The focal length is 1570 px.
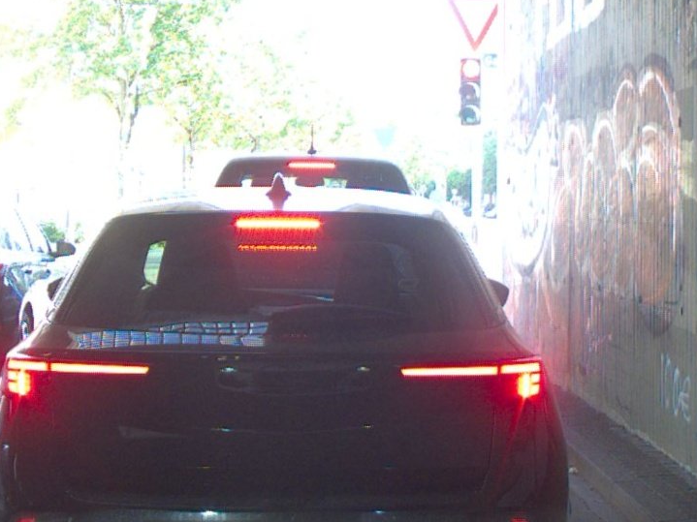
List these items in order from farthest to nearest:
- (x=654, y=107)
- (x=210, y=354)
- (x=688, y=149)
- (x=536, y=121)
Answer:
(x=536, y=121)
(x=654, y=107)
(x=688, y=149)
(x=210, y=354)

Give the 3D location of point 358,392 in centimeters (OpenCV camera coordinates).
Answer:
(3, 34, 430)

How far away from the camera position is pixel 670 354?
9.07 m

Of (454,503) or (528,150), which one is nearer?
(454,503)

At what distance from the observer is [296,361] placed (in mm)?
4244

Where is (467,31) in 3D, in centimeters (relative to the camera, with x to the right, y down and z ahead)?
(150, -275, 1958)

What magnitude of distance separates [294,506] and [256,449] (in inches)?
7.7

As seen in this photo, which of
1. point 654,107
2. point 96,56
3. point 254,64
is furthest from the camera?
point 254,64

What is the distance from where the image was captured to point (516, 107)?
49.4 ft

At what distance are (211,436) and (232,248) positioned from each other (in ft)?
2.03

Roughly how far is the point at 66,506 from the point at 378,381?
37.3 inches

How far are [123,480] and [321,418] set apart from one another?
22.6 inches

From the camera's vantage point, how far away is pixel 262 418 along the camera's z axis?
435cm

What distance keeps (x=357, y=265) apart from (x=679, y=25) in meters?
4.72

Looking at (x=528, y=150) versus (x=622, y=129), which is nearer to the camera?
(x=622, y=129)

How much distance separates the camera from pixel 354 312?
4413 millimetres

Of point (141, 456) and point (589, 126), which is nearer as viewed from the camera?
point (141, 456)

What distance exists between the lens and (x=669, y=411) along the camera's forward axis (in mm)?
9108

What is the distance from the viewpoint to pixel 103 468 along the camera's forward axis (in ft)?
14.0

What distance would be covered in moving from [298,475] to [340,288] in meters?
0.52

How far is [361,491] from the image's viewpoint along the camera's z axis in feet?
13.9

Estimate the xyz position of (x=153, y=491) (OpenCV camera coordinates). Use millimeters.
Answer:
(-523, 589, 4221)

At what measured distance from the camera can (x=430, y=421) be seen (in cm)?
437
